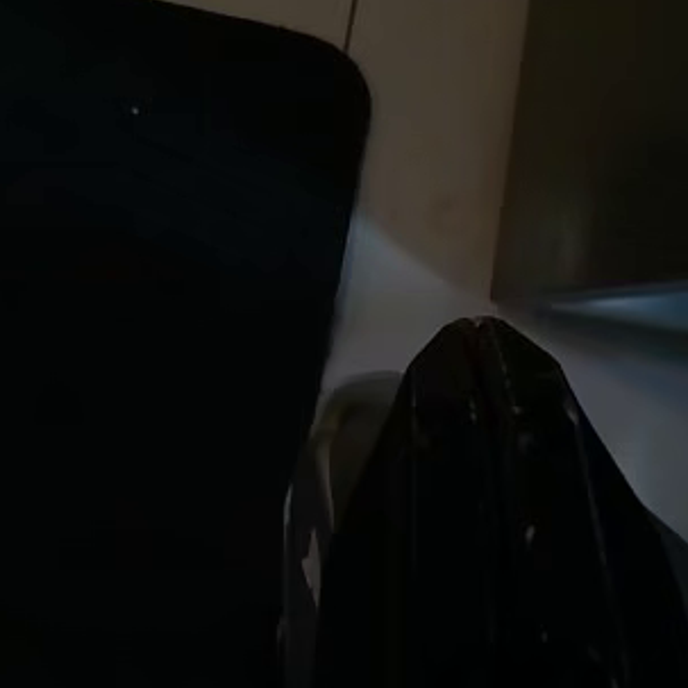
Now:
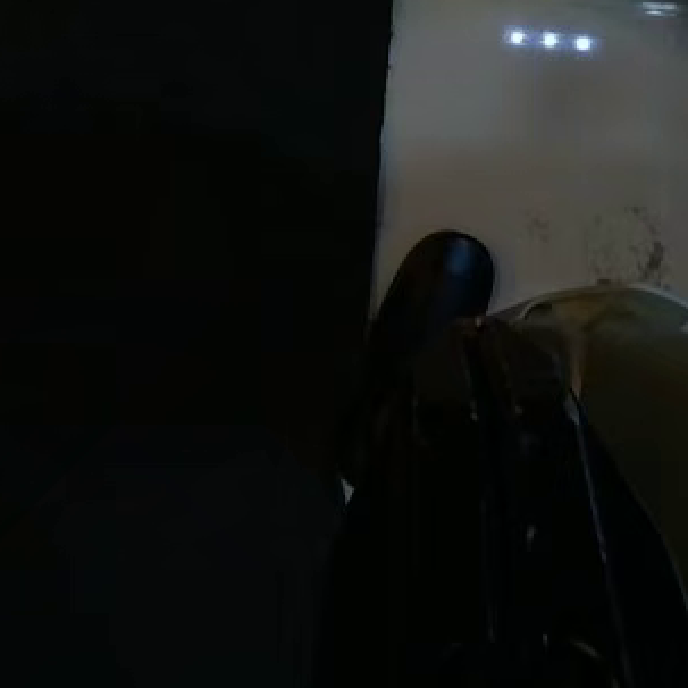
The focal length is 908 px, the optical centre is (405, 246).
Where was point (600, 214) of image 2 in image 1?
hidden
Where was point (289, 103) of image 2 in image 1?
[193, 427]
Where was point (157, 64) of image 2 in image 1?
[37, 370]
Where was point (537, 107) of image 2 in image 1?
hidden
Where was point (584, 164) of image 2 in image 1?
hidden
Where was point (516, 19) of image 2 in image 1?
hidden
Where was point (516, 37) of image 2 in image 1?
hidden
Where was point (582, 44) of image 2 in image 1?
hidden
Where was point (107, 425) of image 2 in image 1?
out of view
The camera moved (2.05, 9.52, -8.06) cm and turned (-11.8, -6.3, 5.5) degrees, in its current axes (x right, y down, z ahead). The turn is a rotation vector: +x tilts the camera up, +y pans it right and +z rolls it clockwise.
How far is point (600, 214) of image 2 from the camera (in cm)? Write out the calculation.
Match in image 1: hidden, so can't triangulate
Estimated depth ≈ 62.0 cm
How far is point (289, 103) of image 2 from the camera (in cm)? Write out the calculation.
Match in image 1: (193, 427)
Lens distortion: small
With the camera's turn undone = (193, 427) rotated by (11.8, 6.3, -5.5) degrees = (308, 250)
Disparity in y = 250 - 103 = 147 px
Pixels from centre = 250 - 246 = 4 px
Depth = (focal length * move down - pixels from centre * move ahead) / disparity = (908 * 9.52 - 4 * (-8.06)) / 147 = (8644.16 - (-32.24)) / 147 = 8676.4 / 147 = 59.0 cm
